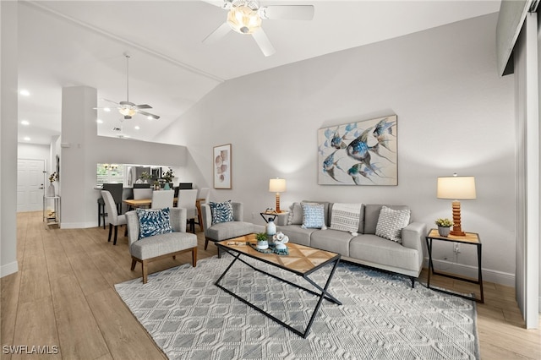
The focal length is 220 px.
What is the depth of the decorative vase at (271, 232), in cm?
255.5
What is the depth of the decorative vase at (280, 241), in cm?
240.0
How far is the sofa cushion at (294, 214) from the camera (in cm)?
384.2
